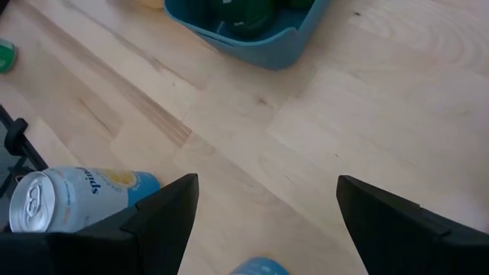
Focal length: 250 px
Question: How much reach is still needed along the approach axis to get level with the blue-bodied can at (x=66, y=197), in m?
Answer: Approx. 0.067m.

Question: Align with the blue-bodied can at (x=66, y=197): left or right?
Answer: It's left for the blue-bodied can at (x=66, y=197).

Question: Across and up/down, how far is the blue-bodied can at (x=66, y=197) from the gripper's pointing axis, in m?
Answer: Move the gripper 0.150m left and 0.054m down.

